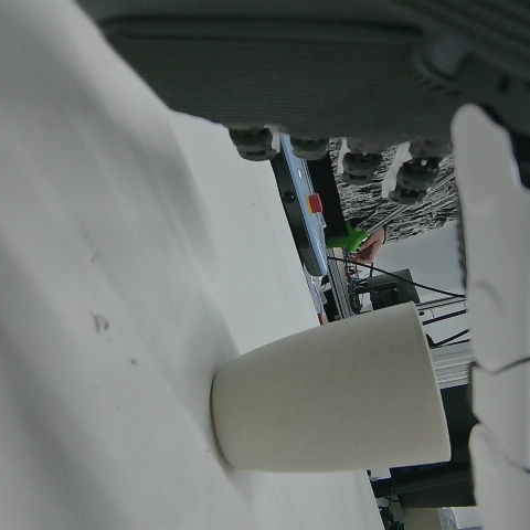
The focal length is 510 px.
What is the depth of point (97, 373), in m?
0.159
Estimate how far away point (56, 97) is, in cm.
17.1
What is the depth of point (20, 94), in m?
0.151
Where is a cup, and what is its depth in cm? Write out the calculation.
Pixel: (330, 391)
Edges: (308, 331), (340, 471)
Size in pixels = sqrt((340 - 308)^2 + (471 - 331)^2) = 144 px
Real size ≈ 6.5 cm
Distance = focal length * real size / size in pixels = 510 * 6.5 / 144 = 23.0 cm
